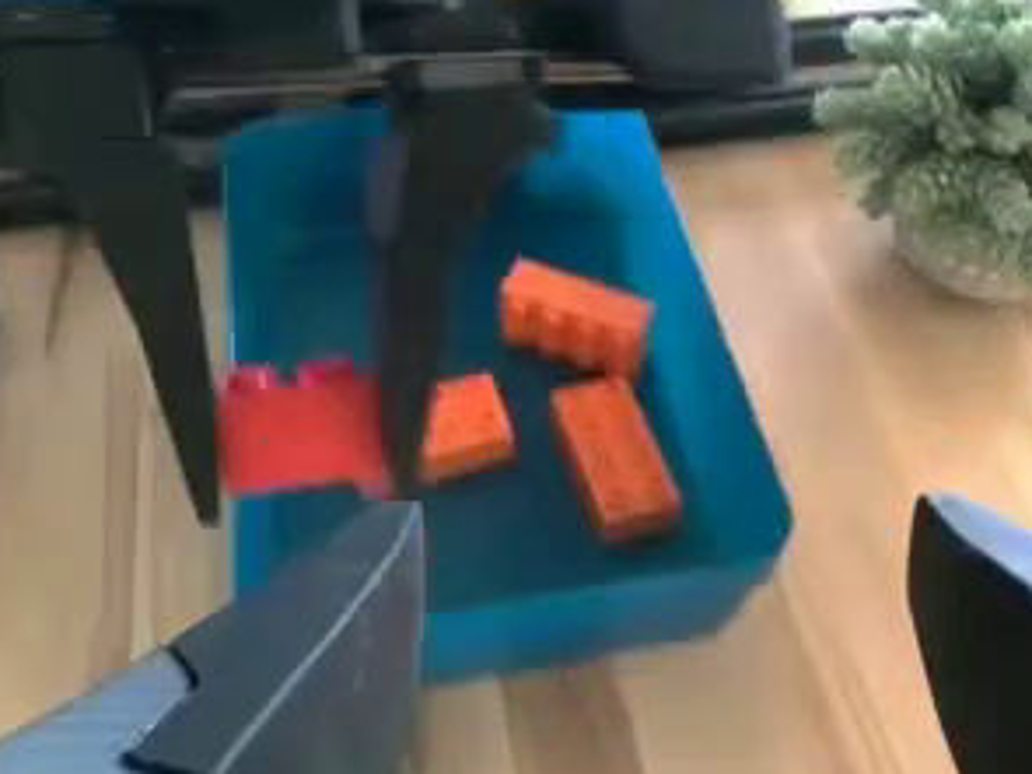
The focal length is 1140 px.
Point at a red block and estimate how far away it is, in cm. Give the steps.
Pixel: (295, 429)
Edges: (300, 369), (303, 488)
Span in pixels = sqrt((303 - 300)^2 + (488 - 369)^2) = 119 px
Real span ≈ 2.4 cm
Distance = focal length * real span / span in pixels = 1140 * 2.4 / 119 = 23.0 cm
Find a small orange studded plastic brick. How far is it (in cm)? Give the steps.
Pixel: (624, 474)
Edges: (585, 382), (646, 535)
Span in pixels = sqrt((646 - 585)^2 + (535 - 382)^2) = 165 px
Real span ≈ 6.9 cm
Distance = focal length * real span / span in pixels = 1140 * 6.9 / 165 = 47.7 cm
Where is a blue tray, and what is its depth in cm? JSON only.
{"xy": [536, 611], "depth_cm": 37.1}
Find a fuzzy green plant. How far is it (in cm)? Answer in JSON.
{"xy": [1019, 152], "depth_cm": 45.0}
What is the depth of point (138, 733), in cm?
6.3
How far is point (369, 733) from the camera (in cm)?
8.4
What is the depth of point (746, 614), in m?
0.44
